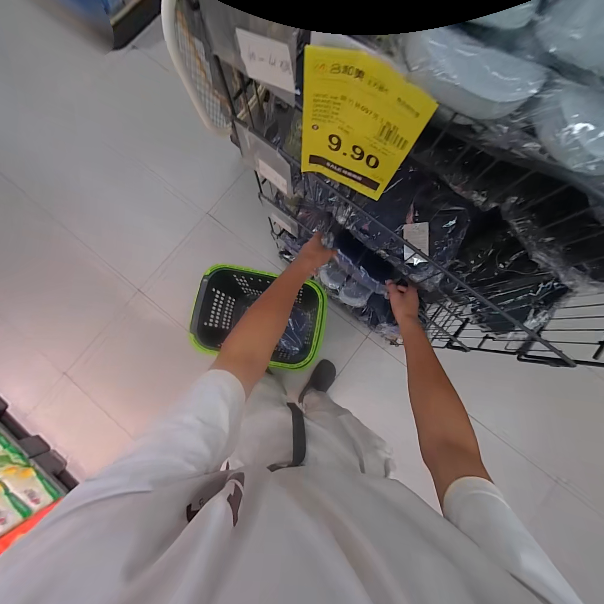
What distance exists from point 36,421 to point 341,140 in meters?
2.10

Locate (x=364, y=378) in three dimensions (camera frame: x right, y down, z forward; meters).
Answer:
(0.350, 0.423, 1.444)

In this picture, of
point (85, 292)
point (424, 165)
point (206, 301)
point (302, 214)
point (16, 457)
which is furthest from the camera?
point (85, 292)

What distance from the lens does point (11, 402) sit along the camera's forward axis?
1.45 metres

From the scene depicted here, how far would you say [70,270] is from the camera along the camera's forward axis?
1542 mm

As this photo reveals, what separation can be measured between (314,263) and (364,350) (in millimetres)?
1012

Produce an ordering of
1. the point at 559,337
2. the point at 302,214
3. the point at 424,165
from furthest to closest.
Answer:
the point at 302,214 → the point at 559,337 → the point at 424,165

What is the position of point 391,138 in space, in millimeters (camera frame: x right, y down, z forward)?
(104, -191, 303)

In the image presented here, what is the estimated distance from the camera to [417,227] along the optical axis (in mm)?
560

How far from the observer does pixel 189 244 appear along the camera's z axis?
5.674ft

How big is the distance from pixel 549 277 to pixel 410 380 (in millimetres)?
347

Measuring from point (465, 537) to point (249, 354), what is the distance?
1.009 feet

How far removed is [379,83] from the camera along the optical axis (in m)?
0.26

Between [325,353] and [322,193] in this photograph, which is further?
[325,353]

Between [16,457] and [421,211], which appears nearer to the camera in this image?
[421,211]

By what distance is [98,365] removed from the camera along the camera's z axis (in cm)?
157.2

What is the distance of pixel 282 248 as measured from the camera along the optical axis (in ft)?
4.32

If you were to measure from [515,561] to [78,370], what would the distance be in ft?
6.49

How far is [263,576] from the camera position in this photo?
0.17 meters

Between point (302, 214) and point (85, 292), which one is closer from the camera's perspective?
point (302, 214)

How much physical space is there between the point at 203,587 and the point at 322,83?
0.43 meters

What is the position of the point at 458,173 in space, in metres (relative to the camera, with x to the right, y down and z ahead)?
(0.264, -0.217, 0.438)

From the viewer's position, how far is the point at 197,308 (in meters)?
1.07
